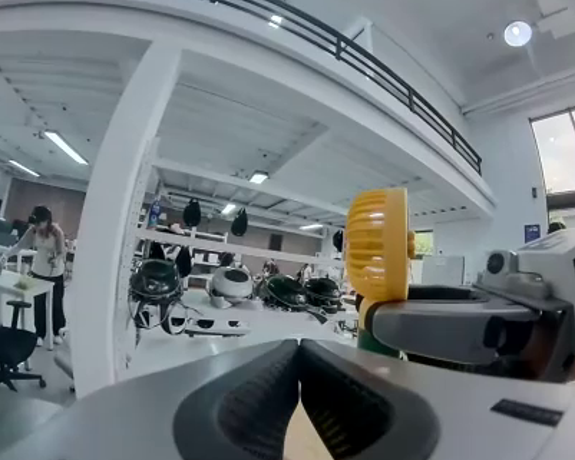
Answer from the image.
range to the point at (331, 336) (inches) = 84.4
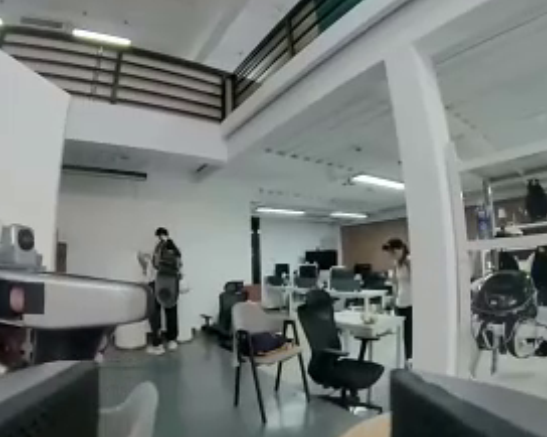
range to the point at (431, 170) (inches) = 63.0
